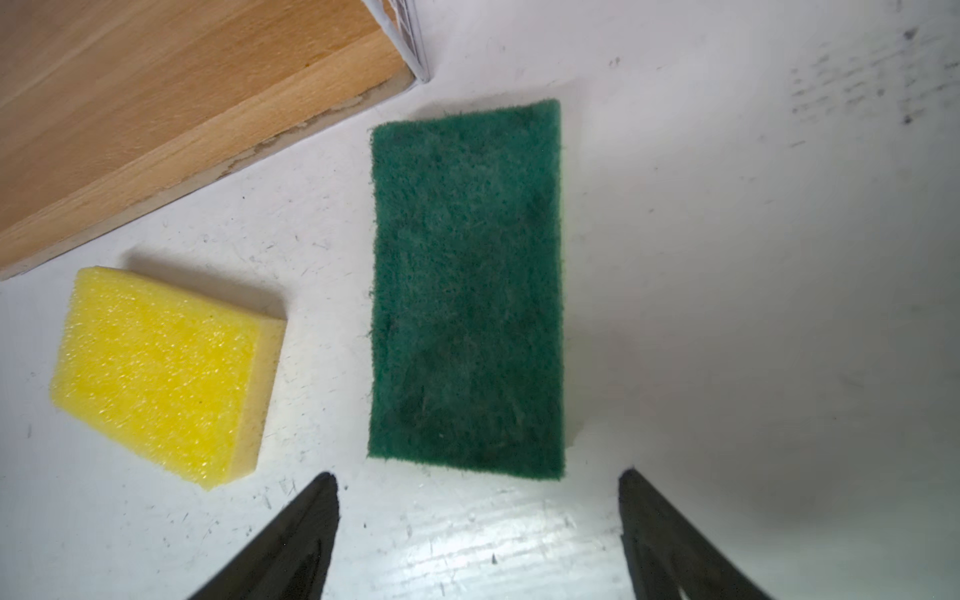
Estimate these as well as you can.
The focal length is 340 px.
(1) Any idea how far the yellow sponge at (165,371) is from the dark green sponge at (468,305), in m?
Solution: 0.143 m
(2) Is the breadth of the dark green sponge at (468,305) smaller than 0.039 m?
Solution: no
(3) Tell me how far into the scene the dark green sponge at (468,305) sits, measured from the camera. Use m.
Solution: 0.119 m
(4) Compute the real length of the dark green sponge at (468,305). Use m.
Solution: 0.116 m
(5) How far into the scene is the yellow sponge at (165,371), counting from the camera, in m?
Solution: 0.151 m
